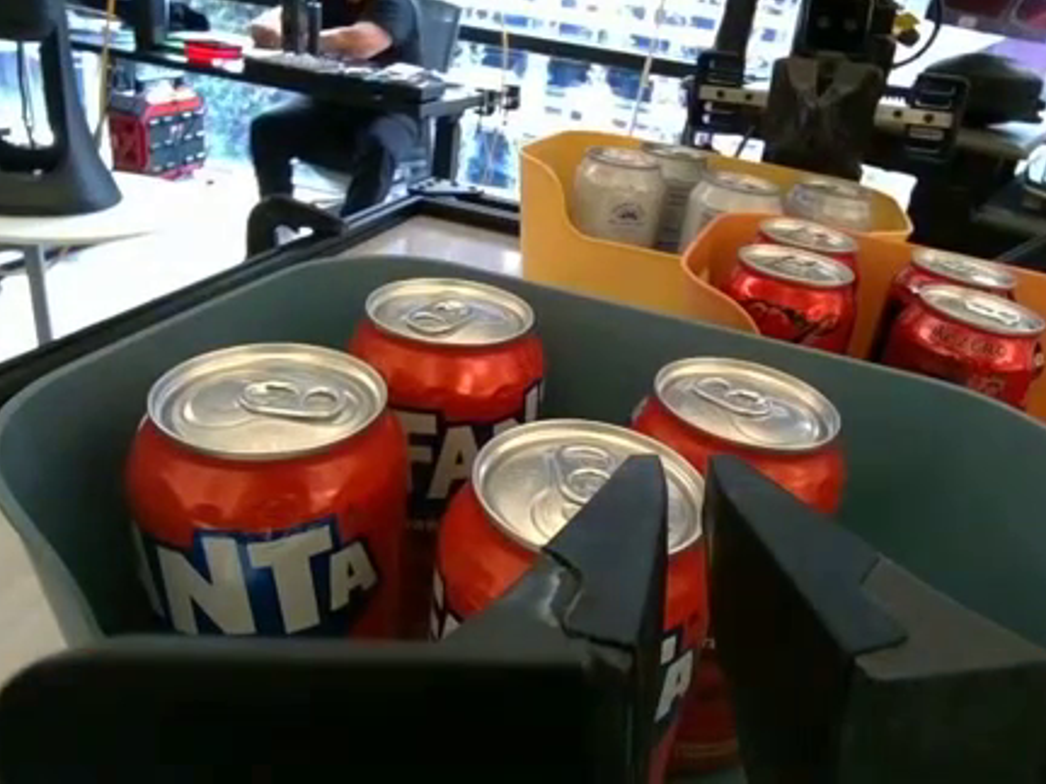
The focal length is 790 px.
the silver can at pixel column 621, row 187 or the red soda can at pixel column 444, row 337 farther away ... The silver can
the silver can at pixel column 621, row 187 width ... 6.4 centimeters
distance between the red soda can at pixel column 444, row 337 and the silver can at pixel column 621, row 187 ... 33.2 centimeters
